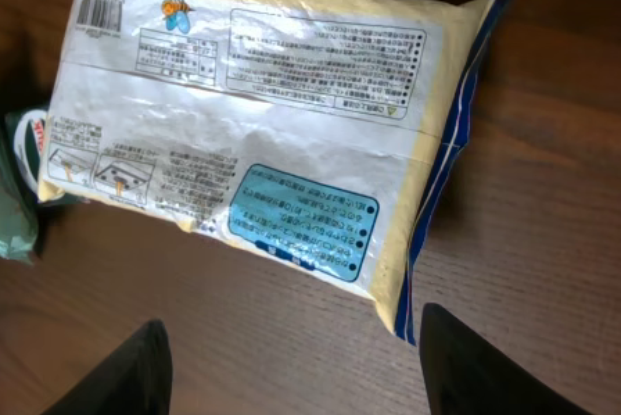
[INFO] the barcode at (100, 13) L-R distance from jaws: 8.2 centimeters to the left
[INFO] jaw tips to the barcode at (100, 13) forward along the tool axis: 14.1 centimeters
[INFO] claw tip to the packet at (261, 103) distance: 11.6 centimeters
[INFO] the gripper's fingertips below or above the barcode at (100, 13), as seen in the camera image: below
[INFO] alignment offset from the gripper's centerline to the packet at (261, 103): 1.0 centimeters to the left / 2.4 centimeters up
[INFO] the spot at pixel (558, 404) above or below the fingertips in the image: below
